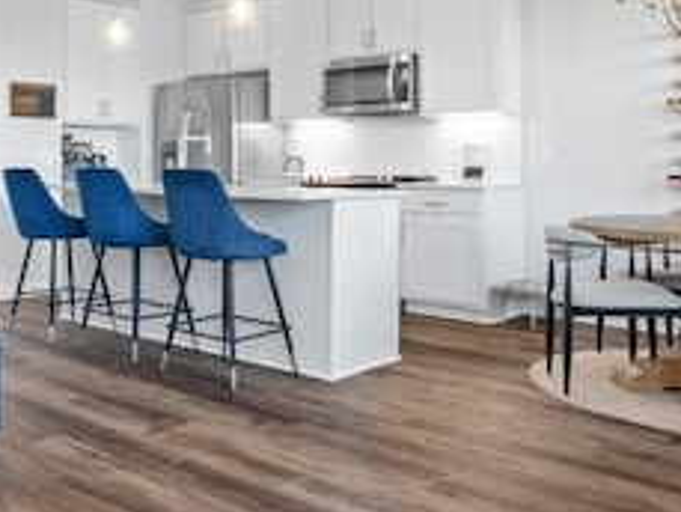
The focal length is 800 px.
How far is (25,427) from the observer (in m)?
3.08

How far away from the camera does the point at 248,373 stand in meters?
4.05

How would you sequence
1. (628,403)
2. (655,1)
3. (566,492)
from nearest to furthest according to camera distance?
1. (566,492)
2. (628,403)
3. (655,1)

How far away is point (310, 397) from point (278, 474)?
882 mm

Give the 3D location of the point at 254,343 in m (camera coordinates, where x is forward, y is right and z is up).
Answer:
(4.29, -0.48, -0.45)

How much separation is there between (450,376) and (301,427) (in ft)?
3.69

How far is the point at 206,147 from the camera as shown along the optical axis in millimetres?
6936

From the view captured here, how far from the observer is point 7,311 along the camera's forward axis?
533 cm

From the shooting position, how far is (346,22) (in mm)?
6169

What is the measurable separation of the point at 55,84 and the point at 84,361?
2889mm

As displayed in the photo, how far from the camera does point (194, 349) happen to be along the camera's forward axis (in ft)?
14.4

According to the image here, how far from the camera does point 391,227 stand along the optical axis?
432 cm

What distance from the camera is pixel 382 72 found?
5965 mm

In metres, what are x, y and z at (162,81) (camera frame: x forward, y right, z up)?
(7.03, -1.63, 1.59)

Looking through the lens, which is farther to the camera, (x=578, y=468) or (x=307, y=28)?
(x=307, y=28)

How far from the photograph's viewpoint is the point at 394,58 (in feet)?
19.3

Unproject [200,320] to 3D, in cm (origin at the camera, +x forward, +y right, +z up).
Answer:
(426, -76, -33)

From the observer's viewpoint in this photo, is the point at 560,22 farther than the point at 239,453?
Yes

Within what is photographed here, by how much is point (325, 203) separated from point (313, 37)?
291cm

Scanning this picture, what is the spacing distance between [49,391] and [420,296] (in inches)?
117

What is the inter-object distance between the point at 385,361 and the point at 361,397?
626 mm

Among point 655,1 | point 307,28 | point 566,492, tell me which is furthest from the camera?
point 307,28

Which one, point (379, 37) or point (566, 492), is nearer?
point (566, 492)
